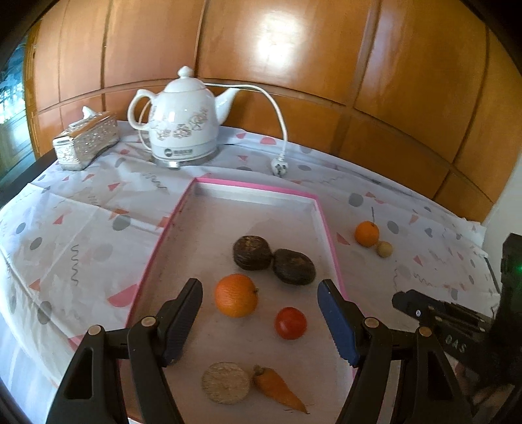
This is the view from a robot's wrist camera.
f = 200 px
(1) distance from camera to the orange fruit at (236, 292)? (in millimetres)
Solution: approximately 153 mm
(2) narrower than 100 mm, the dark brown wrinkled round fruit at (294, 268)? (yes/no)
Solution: yes
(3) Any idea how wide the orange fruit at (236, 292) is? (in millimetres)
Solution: approximately 35 mm
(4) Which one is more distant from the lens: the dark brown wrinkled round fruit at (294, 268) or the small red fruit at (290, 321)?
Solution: the dark brown wrinkled round fruit
